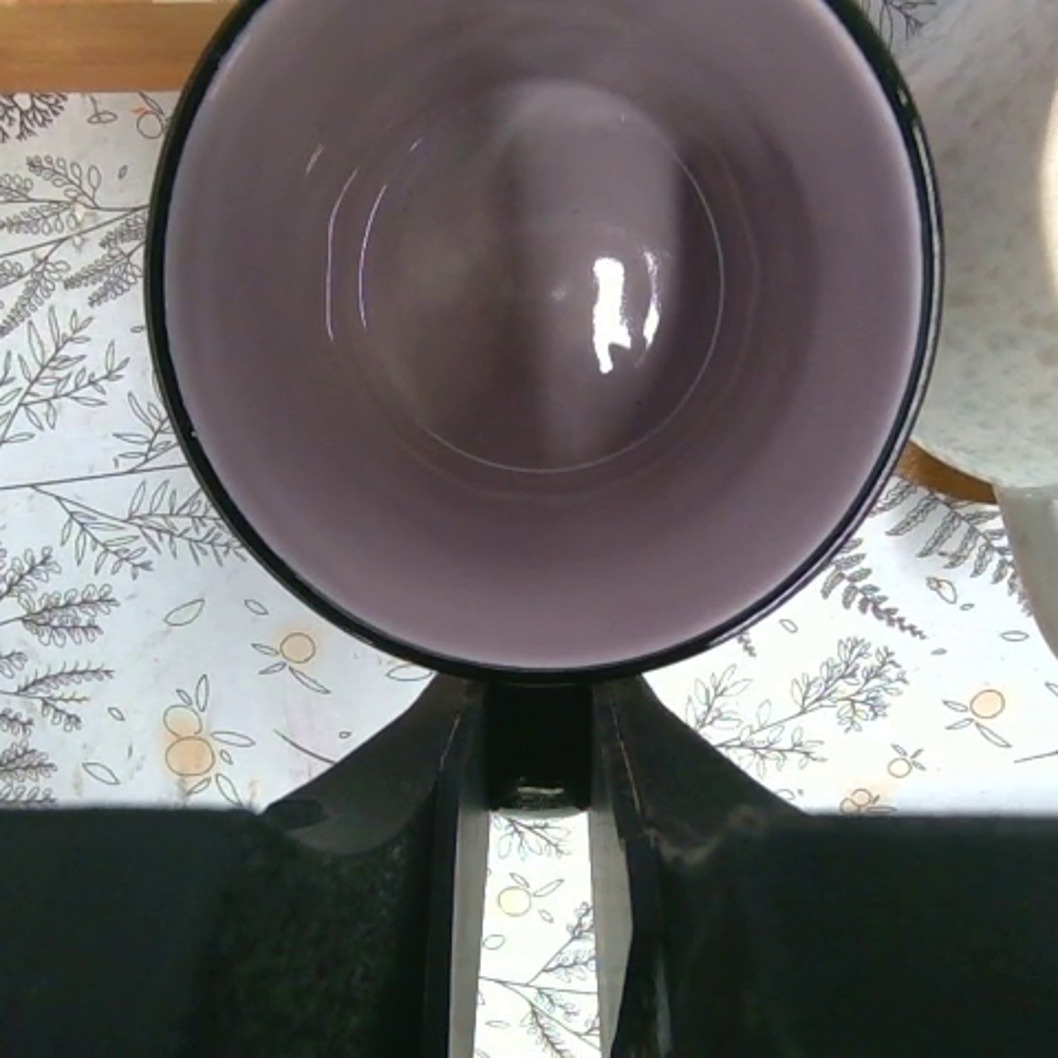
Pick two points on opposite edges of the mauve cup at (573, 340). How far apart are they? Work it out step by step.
Real span ≈ 8.6 cm
Opposite edges: (153, 340), (933, 340)
Span in pixels = 933 − 153 = 780 px
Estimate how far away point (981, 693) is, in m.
0.22
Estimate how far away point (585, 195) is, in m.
0.12
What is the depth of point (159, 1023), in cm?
2.9
